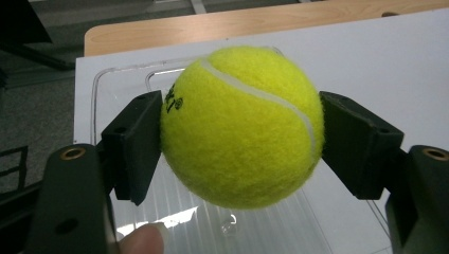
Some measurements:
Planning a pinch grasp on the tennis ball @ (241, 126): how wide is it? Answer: 6.6 cm
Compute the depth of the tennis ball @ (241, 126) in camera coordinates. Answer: 7.9 cm
